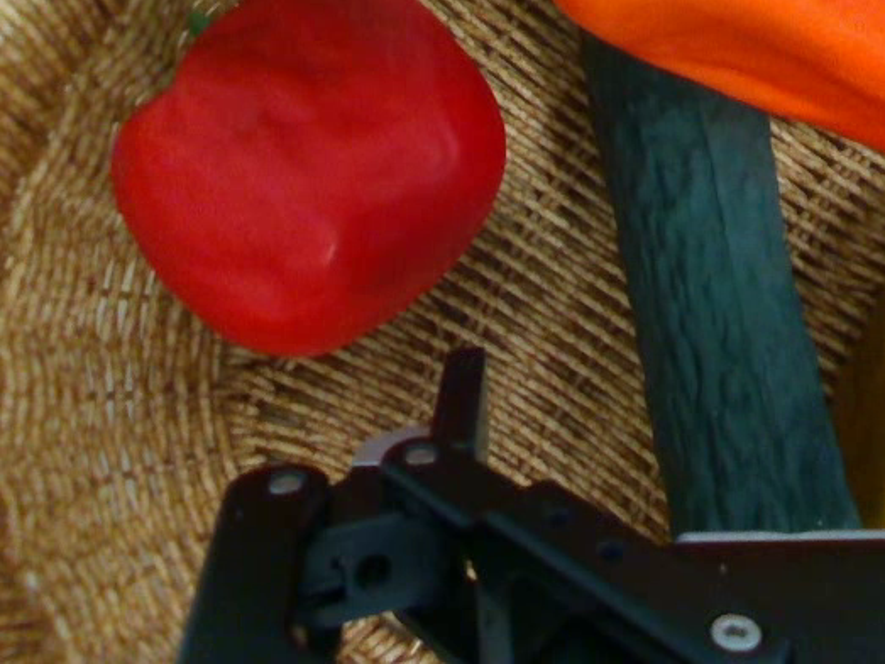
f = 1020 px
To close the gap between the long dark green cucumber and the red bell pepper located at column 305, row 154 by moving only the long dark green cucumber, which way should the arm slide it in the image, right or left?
left
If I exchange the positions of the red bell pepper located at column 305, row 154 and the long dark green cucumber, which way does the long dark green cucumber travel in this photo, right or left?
left
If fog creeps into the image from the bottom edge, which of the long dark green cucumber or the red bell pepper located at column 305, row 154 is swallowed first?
the long dark green cucumber
